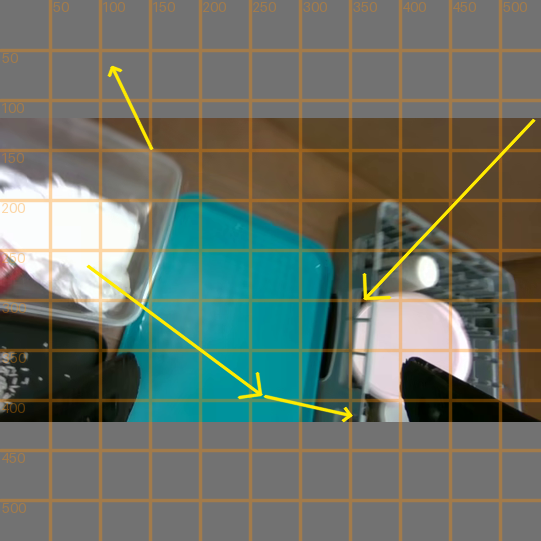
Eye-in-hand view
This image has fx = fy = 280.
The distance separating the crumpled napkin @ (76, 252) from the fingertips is 301 mm.
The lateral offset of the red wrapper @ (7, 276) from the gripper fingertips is 277 mm left.
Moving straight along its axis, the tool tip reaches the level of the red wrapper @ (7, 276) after 182 mm.
